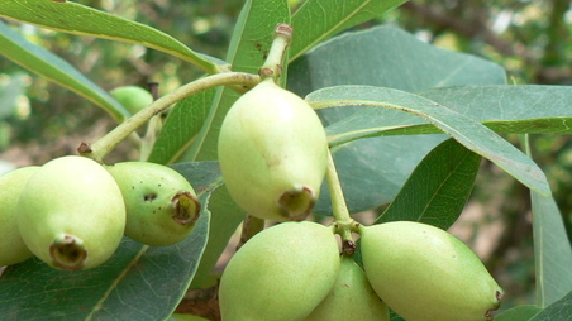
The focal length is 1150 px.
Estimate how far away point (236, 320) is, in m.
0.176
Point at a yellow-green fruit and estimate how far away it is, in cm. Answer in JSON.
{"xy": [428, 276], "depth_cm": 17.4}
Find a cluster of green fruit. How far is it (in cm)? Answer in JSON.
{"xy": [314, 253], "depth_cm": 17.3}
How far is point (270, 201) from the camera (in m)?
0.168
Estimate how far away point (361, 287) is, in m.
0.182
